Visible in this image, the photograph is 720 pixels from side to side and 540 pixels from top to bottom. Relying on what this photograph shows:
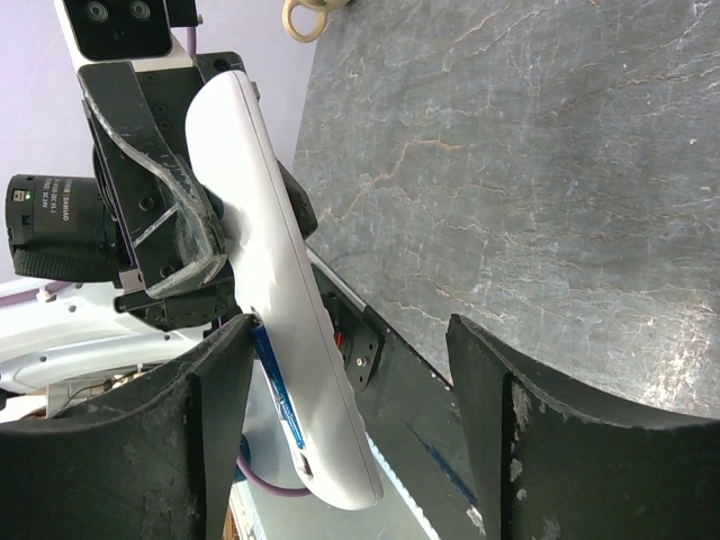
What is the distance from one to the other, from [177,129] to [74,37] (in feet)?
0.192

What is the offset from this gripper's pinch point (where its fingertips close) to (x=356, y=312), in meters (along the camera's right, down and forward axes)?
(0.000, 0.027, 0.334)

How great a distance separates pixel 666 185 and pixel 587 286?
70 mm

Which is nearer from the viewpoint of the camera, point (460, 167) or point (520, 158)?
point (520, 158)

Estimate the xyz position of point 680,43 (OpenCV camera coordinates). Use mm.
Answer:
(170, -120, 230)

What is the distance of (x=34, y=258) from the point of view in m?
0.240

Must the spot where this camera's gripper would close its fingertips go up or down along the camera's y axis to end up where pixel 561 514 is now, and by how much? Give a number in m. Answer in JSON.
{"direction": "down", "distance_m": 0.021}

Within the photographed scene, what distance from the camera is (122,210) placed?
0.181m

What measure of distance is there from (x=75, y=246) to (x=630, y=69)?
1.090ft

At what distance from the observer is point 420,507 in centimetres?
38.9

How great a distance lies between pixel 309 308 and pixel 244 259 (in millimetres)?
24

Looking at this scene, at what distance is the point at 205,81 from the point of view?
19.3cm

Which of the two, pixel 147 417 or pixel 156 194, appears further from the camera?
pixel 156 194

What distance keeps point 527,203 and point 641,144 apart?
0.260 feet

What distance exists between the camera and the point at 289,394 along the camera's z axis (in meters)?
0.134

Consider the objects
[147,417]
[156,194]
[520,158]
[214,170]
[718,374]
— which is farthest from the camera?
[520,158]

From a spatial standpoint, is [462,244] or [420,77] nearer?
[462,244]

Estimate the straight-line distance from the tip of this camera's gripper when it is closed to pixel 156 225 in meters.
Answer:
0.087

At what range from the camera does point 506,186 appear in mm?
323

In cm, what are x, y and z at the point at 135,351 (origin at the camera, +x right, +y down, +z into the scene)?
(-21.4, 7.8, 42.0)

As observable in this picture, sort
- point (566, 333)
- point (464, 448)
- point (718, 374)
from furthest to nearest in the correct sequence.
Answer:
point (464, 448)
point (566, 333)
point (718, 374)

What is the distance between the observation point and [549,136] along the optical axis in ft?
0.966

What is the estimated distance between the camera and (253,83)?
13.3 cm

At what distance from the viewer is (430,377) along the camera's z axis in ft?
1.265

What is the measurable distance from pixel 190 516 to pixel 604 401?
0.270ft

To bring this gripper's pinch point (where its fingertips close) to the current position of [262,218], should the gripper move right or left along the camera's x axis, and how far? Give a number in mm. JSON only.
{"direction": "left", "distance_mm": 25}

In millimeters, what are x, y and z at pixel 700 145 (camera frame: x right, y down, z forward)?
(173, -63, 220)
